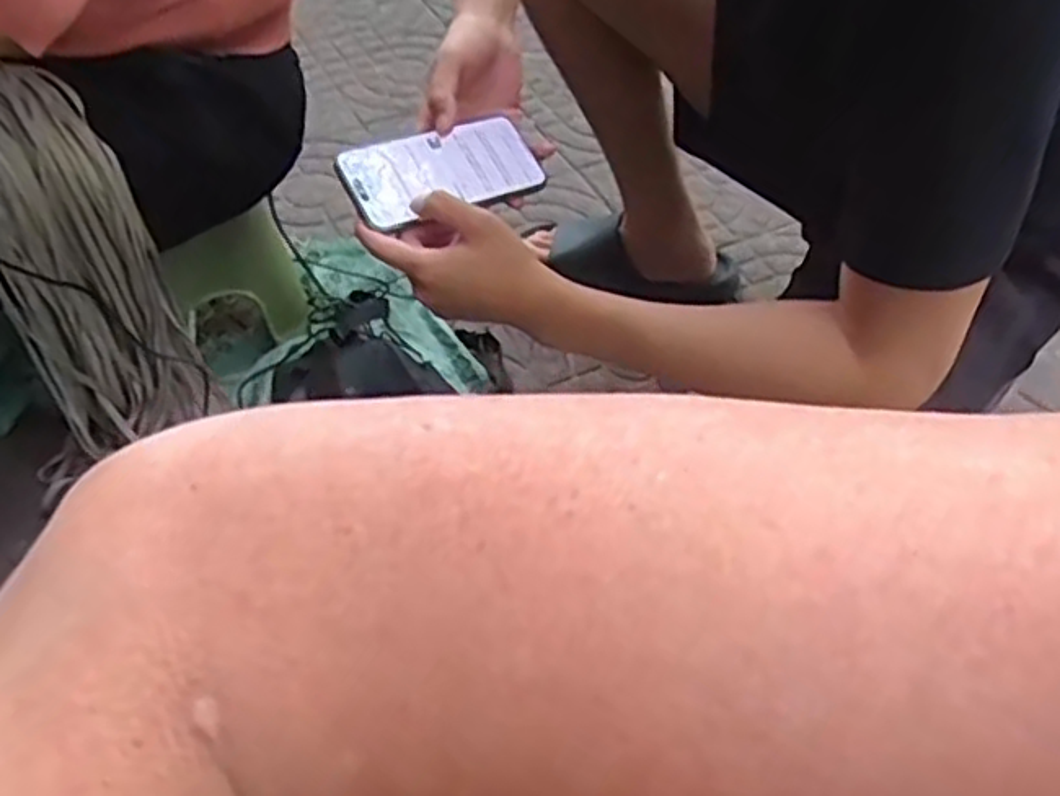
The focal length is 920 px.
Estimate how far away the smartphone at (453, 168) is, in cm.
72.3
